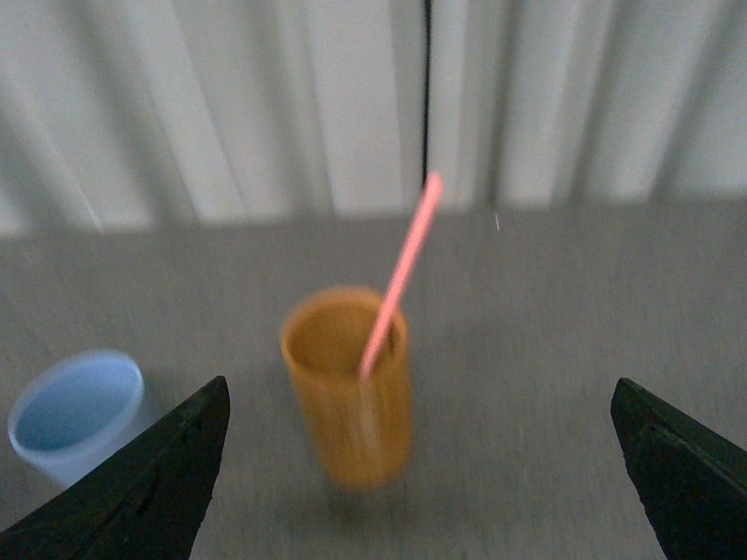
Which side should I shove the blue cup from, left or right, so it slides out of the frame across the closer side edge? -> right
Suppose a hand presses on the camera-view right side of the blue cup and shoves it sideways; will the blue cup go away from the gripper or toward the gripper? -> away from the gripper
